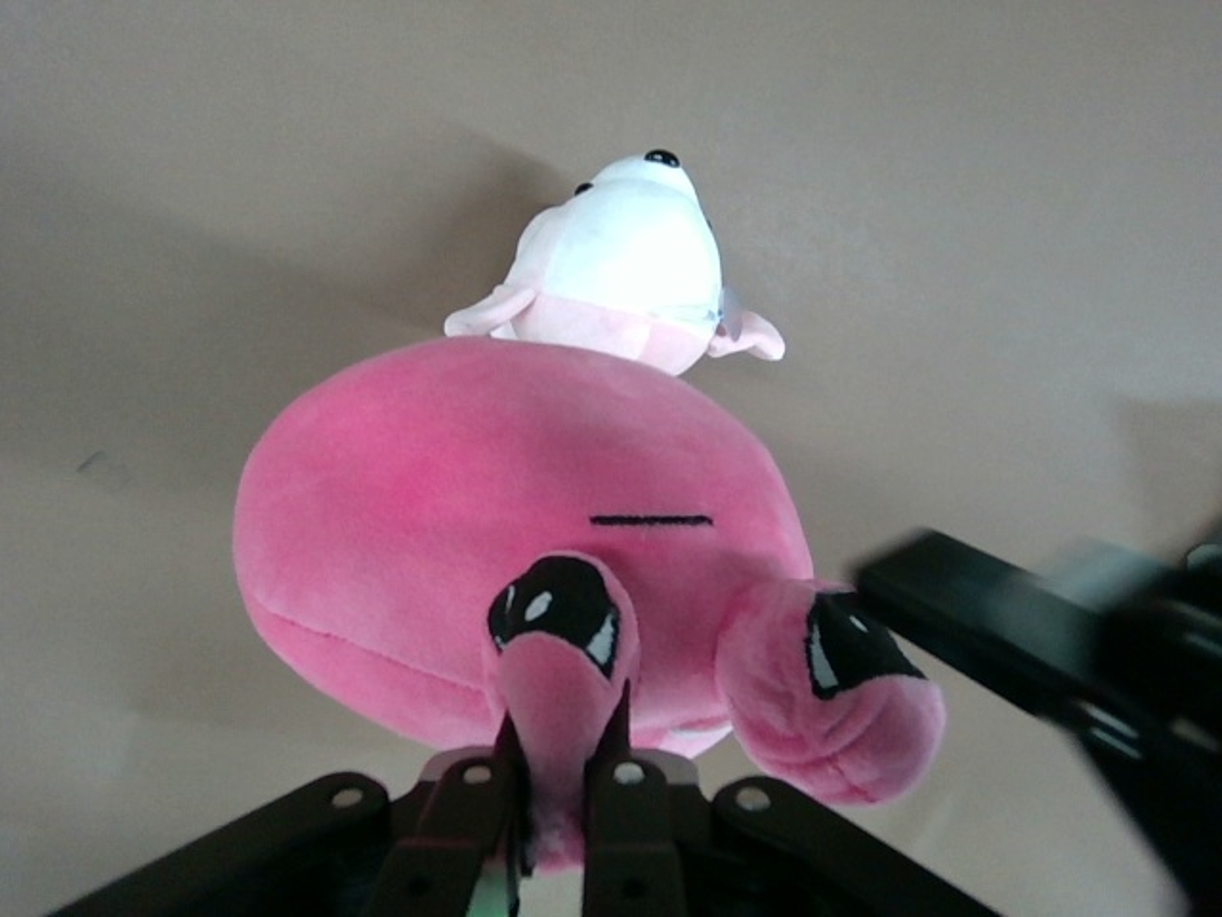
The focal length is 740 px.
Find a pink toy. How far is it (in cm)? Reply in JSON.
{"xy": [485, 526], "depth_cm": 18.6}
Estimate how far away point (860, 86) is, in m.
0.466
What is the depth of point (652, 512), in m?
0.185
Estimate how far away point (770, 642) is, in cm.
16.8
